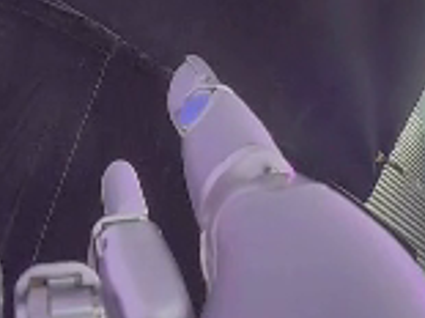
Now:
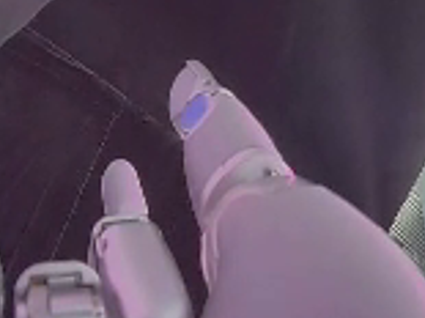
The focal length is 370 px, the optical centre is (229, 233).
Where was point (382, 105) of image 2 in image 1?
[379, 30]
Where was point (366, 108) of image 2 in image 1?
[362, 33]
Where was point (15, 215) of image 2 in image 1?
[14, 164]
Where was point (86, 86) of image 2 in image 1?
[78, 29]
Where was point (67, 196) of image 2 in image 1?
[64, 142]
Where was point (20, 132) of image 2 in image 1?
[15, 82]
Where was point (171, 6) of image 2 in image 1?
out of view
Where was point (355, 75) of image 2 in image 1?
[350, 0]
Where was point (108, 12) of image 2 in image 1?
out of view
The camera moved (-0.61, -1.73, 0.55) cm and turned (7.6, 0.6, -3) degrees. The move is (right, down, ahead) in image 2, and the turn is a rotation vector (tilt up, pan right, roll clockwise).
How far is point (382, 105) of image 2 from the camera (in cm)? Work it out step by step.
Match in image 1: (379, 30)
Lens distortion: too large to triangulate
Depth ≈ 116.9 cm
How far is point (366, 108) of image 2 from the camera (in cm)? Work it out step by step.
Match in image 1: (362, 33)
Lens distortion: too large to triangulate
Depth ≈ 116.7 cm
